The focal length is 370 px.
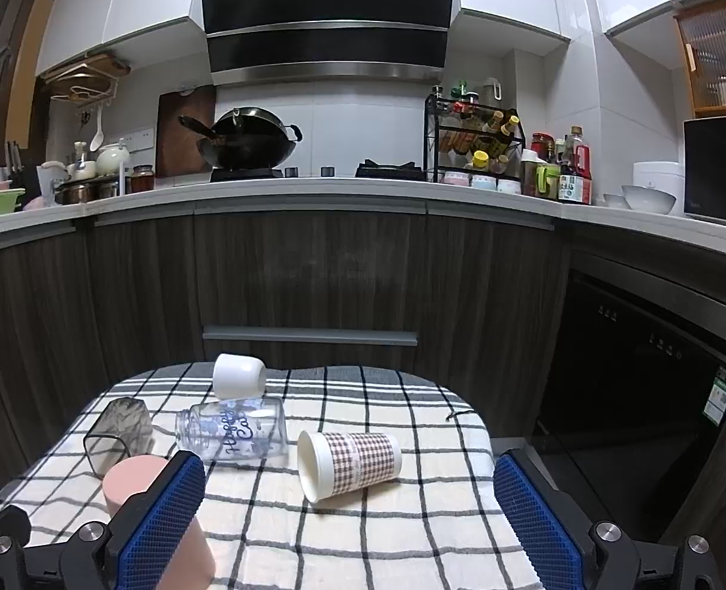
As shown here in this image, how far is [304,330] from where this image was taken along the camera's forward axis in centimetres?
96.7

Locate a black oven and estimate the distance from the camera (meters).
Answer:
(644,394), 0.552 meters

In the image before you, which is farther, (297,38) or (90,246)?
(297,38)

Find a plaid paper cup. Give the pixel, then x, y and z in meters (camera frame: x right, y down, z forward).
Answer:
(350, 463), at (-0.011, 0.155, 0.317)

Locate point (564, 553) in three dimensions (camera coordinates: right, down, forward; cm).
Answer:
(4.6, 5.4, 5.8)

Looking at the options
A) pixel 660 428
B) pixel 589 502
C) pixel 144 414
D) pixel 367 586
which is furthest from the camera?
pixel 589 502

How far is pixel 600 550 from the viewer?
0.053m

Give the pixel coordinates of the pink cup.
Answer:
[182, 556]

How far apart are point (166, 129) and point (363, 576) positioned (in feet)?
5.481

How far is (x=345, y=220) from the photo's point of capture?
89.9cm

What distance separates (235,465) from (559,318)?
2.971 ft

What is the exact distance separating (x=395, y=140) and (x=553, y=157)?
604 mm

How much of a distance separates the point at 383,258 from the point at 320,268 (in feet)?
0.524

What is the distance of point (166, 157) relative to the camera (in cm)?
134.4

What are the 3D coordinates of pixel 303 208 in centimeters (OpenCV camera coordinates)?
(-14.3, -21.6, 88.9)

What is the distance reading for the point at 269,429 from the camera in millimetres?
360

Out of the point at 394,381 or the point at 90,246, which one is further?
the point at 90,246

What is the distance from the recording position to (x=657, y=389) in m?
0.514

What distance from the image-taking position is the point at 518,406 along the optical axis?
1.020 metres

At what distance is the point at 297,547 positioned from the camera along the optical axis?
26.4 centimetres
